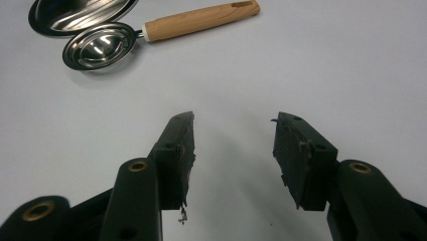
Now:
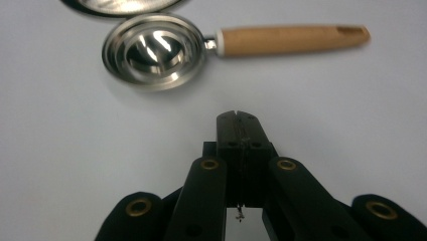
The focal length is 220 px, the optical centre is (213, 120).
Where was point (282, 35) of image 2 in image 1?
[188, 17]
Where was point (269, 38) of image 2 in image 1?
[179, 21]
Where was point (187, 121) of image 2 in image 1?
[127, 89]
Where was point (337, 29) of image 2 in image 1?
[232, 5]
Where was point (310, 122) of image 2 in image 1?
[216, 72]
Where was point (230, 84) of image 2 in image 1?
[158, 60]
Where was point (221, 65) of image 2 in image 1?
[151, 49]
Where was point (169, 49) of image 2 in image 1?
[111, 44]
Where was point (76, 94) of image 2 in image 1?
[49, 88]
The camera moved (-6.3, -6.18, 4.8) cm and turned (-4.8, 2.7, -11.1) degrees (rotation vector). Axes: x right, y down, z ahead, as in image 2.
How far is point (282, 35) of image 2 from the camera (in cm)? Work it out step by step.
In image 1: (188, 17)
Lens distortion: small
Corrected for the turn = (188, 17) rotated by (4.8, -2.7, 11.1) degrees = (199, -11)
Shift in x = 199 - 282 = -83 px
Pixels from centre = 199 - 213 = -14 px
Depth = (focal length * move right - pixels from centre * move ahead) / shift = (220 * (-6.3) - (-14) * 4.8) / (-83) = (-1386 - (-67.2)) / (-83) = -1318.8 / (-83) = 15.9 cm
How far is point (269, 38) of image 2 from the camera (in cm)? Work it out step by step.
In image 1: (179, 21)
Lens distortion: small
Corrected for the turn = (179, 21) rotated by (4.8, -2.7, 11.1) degrees = (189, -9)
Shift in x = 189 - 269 = -80 px
Pixels from centre = 189 - 213 = -24 px
Depth = (focal length * move right - pixels from centre * move ahead) / shift = (220 * (-6.3) - (-24) * 4.8) / (-80) = (-1386 - (-115.2)) / (-80) = -1270.8 / (-80) = 15.9 cm
